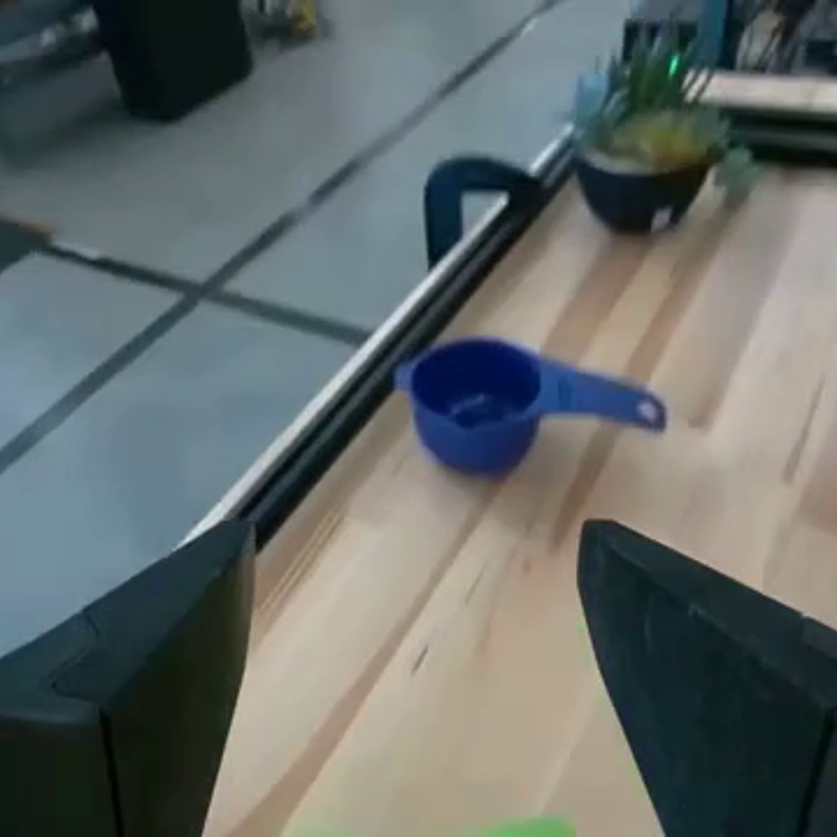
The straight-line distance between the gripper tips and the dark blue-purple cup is thirty-five centimetres.
